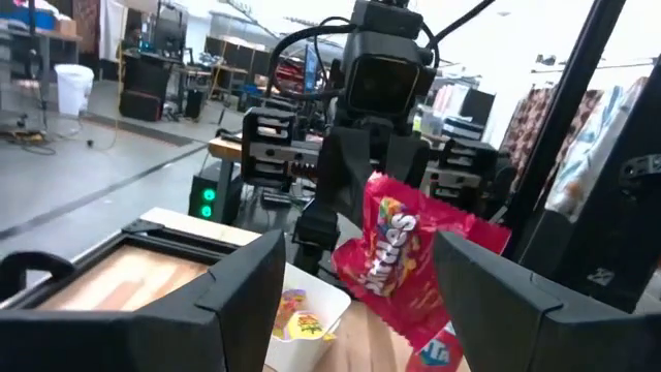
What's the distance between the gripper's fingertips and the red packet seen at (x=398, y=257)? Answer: 55 millimetres
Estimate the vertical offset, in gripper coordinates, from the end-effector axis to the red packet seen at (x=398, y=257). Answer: down 29 millimetres
